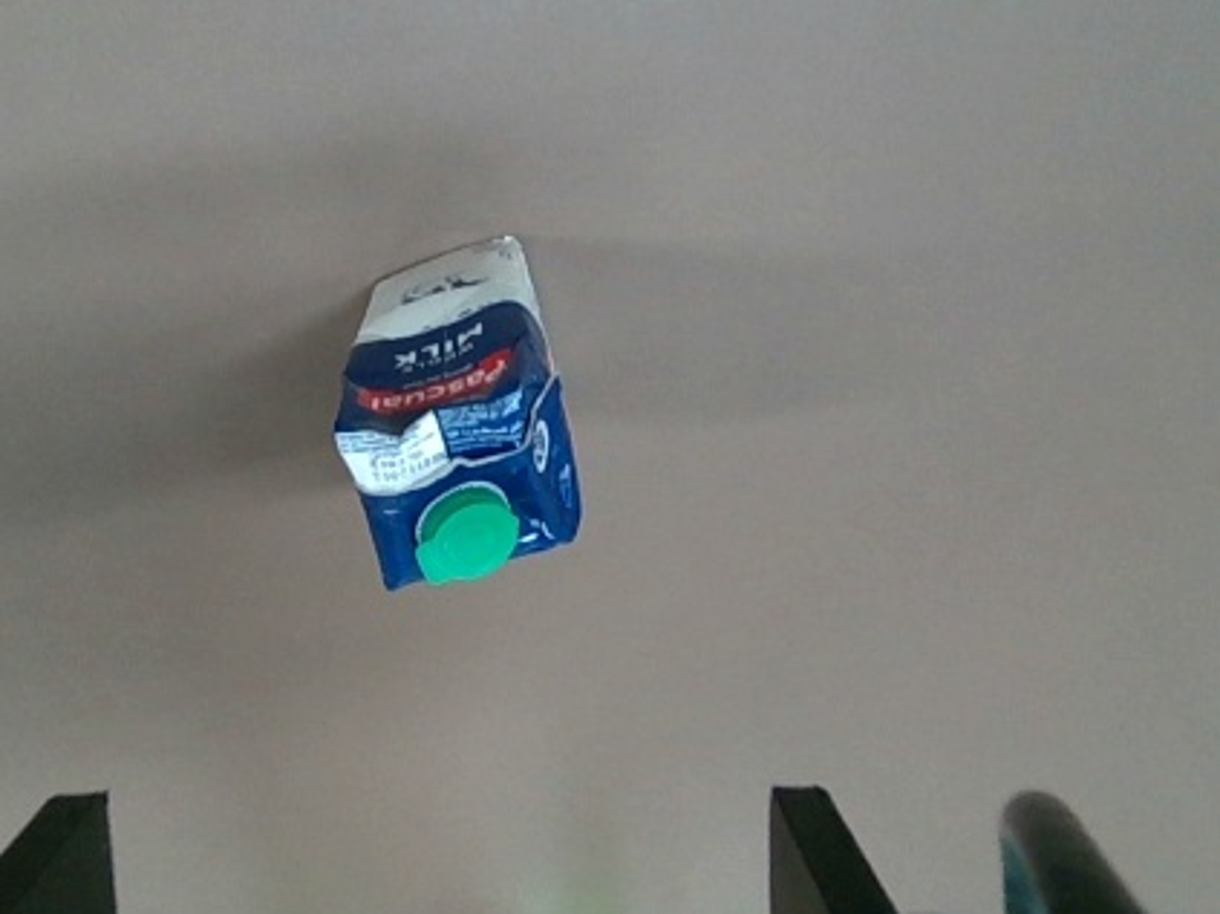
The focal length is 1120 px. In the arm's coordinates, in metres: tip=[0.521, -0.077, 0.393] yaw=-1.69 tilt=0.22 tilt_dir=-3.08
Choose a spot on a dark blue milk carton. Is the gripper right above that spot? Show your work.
Dark blue milk carton: pixel (454, 433)
Spot straight below the gripper: (448, 321)
Error right in the image: about 0.001 m
Error up in the image: about -0.015 m
Image right, in the arm's axes = (cos(yaw), sin(yaw)) = (cos(-1.69), sin(-1.69)) = (-0.119, -0.993)
Image up, in the arm's axes = (-sin(yaw), cos(yaw)) = (0.993, -0.119)
Move = error right * image right + error up * image up = 0.001 * (-0.119, -0.993) + (-0.015) * (0.993, -0.119) = (-0.015, 0.001) m
Goal = tip + move = (0.521, -0.077) + (-0.015, 0.001) = (0.506, -0.076) m
Length of the move = sqrt((-0.015)^2 + 0.001^2) = 0.015 m
Lined up (within 0.02 m)? 0.015 < 0.02, so yes
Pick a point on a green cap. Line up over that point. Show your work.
Green cap: pixel (465, 534)
Spot straight below the gripper: (448, 321)
Error right in the image: about 0.004 m
Error up in the image: about -0.049 m
Image right, in the arm's axes = (cos(yaw), sin(yaw)) = (cos(-1.69), sin(-1.69)) = (-0.119, -0.993)
Image up, in the arm's axes = (-sin(yaw), cos(yaw)) = (0.993, -0.119)
Move = error right * image right + error up * image up = 0.004 * (-0.119, -0.993) + (-0.049) * (0.993, -0.119) = (-0.049, 0.002) m
Goal = tip + move = (0.521, -0.077) + (-0.049, 0.002) = (0.472, -0.075) m
Length of the move = sqrt((-0.049)^2 + 0.002^2) = 0.049 m
Lined up already (within 0.02 m)? 0.049 >= 0.02, so no
